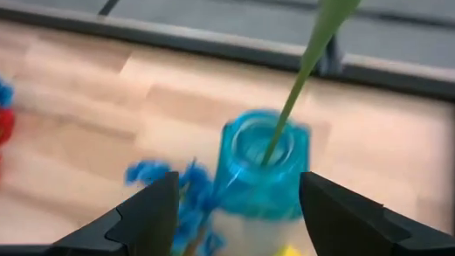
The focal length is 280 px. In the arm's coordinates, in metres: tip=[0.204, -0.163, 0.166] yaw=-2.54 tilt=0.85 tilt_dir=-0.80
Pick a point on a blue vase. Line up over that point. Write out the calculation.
Blue vase: at (257, 189)
Where the gripper would land: (265, 242)
Error right in the image ≈ 0.000 m
Error up in the image ≈ 0.019 m
Image right, in the arm's axes = (cos(yaw), sin(yaw)) = (cos(-2.54), sin(-2.54)) = (-0.824, -0.566)
Image up, in the arm's axes = (-sin(yaw), cos(yaw)) = (0.566, -0.824)
Move = error right × image right + error up × image up = 0.000 × (-0.824, -0.566) + 0.019 × (0.566, -0.824) = (0.011, -0.016) m
Goal = tip + move = (0.204, -0.163) + (0.011, -0.016) = (0.215, -0.179) m
Length of the move = √(0.011² + (-0.016)²) = 0.019 m
Lined up before moving (within 0.02 m)? 0.019 < 0.02, so yes
